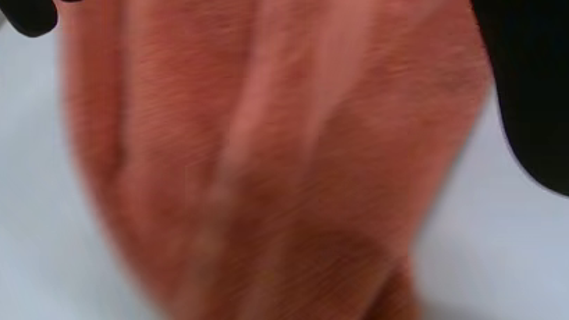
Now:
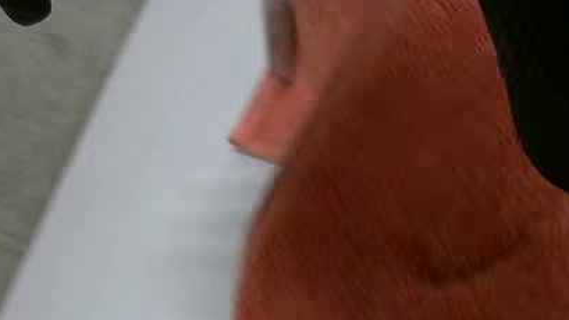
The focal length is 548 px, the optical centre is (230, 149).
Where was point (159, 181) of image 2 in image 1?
[55, 68]
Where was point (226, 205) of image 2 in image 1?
hidden
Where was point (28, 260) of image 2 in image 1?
out of view
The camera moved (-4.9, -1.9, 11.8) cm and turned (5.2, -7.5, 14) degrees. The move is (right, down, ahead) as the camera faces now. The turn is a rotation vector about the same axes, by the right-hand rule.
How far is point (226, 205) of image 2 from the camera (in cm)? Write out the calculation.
In image 1: hidden, so can't triangulate
Depth ~ 31.9 cm
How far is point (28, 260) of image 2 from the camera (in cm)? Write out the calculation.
In image 1: out of view, so can't triangulate
Depth ~ 52.2 cm
